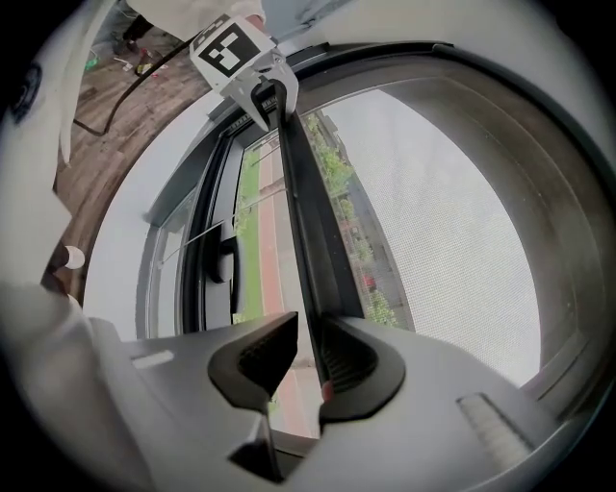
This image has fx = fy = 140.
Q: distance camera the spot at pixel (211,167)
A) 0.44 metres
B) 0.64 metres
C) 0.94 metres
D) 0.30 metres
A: D)
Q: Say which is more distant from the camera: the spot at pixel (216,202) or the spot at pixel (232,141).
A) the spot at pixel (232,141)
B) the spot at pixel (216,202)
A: A)
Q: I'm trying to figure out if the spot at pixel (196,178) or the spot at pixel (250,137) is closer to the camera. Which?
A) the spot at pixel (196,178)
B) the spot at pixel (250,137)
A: B)
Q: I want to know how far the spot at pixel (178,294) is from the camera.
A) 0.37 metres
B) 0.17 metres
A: B)
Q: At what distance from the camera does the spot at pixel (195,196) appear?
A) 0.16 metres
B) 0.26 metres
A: B)
